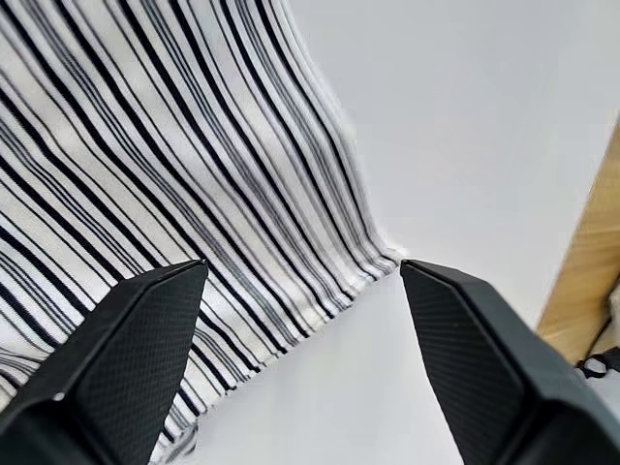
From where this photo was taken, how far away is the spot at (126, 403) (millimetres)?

61

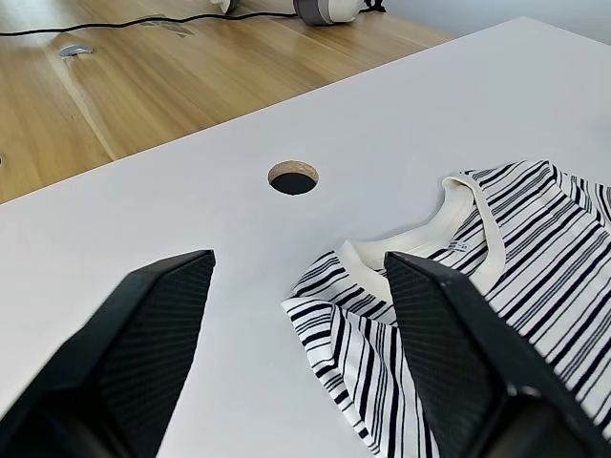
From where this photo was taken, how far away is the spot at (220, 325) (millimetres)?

191

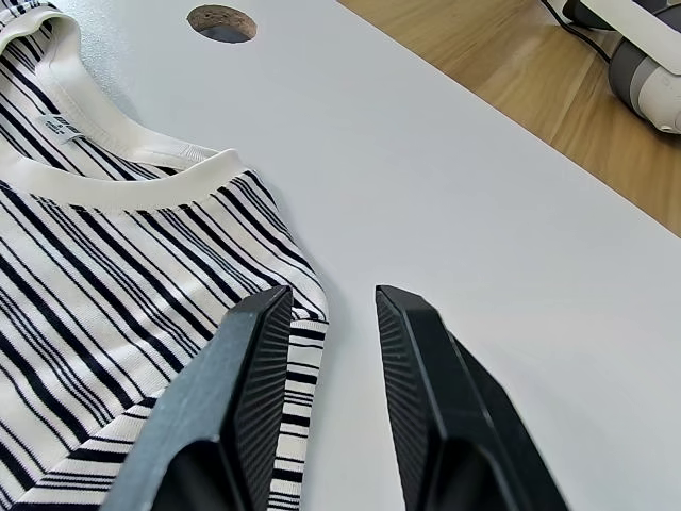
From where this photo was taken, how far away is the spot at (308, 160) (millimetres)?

201

